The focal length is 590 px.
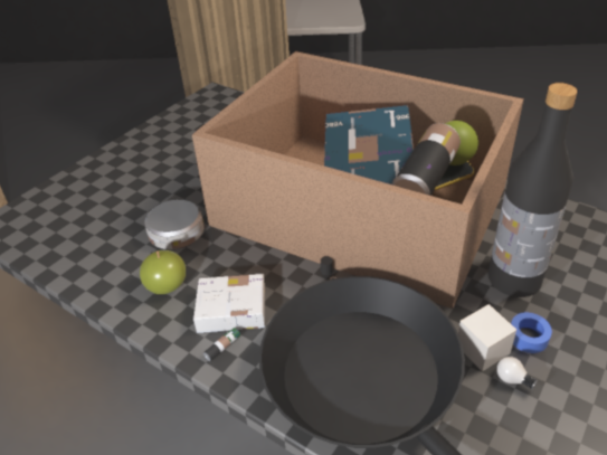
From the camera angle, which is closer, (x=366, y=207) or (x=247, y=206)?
(x=366, y=207)

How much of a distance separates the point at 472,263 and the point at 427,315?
151 mm

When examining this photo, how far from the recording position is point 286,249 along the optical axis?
89.1 cm

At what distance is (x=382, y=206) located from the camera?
74.2cm

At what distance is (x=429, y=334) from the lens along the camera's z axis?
746 millimetres

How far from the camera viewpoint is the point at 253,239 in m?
0.916

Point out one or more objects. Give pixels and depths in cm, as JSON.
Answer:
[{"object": "box", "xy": [230, 303], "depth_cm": 78.6}, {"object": "can", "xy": [428, 160], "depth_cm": 77.1}, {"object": "bulb", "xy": [514, 372], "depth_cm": 68.6}, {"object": "battery", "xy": [221, 344], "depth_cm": 75.6}]

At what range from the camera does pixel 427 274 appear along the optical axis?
2.553 feet

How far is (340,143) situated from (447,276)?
0.275 meters

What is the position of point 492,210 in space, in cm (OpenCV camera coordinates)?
(29.8, -2.6, 91.2)

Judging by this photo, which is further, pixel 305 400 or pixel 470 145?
pixel 470 145

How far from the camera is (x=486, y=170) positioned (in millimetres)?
744

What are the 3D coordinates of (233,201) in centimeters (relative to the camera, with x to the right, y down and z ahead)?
(-10.4, -3.9, 88.3)

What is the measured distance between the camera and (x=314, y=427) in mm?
675

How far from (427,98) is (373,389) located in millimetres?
482

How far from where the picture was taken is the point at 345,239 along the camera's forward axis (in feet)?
2.671

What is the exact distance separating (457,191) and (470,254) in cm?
20.3

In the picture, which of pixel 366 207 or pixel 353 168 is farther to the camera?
pixel 353 168
